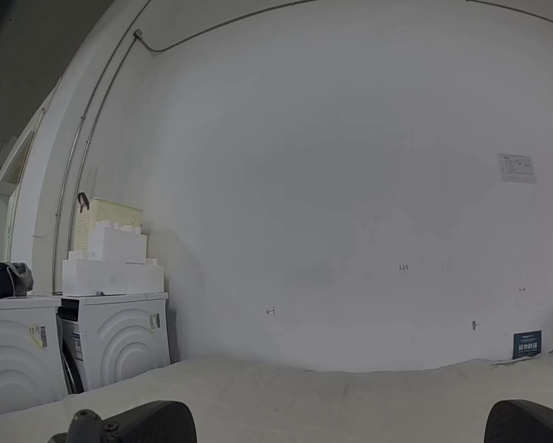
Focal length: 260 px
Query: How far is it from pixel column 126, row 147 over to pixel column 405, row 325 in meters? Number only.
Result: 2.42
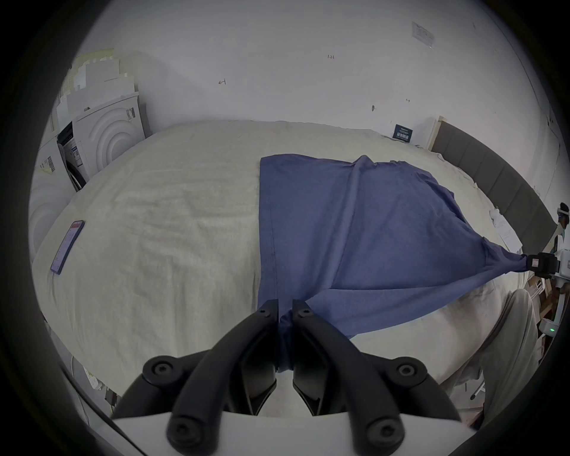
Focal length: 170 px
Query: How far is it from pixel column 408, row 185 over to pixel column 246, row 302 in meters? Number only.
Result: 0.50
